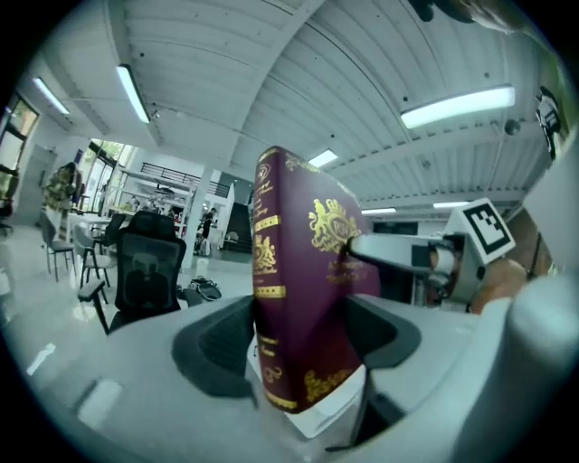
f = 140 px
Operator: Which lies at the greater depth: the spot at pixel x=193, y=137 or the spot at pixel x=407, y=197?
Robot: Of the two, the spot at pixel x=193, y=137 and the spot at pixel x=407, y=197, the farther is the spot at pixel x=407, y=197.
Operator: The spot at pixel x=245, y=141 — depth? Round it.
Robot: Seen from the camera, the spot at pixel x=245, y=141 lies at a depth of 2.3 m.
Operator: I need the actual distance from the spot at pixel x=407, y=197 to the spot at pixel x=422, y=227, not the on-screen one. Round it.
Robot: The vector from the spot at pixel x=407, y=197 to the spot at pixel x=422, y=227 has a length of 1.8 m.
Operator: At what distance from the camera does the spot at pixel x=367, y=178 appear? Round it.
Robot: The spot at pixel x=367, y=178 is at a depth of 2.8 m.
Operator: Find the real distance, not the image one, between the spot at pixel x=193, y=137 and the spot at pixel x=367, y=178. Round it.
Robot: A string stretched from the spot at pixel x=193, y=137 to the spot at pixel x=367, y=178 would measure 4.0 m.
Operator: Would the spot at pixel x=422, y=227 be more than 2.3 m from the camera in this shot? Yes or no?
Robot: Yes.
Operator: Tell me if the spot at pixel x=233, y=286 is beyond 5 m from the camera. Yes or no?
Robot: No.
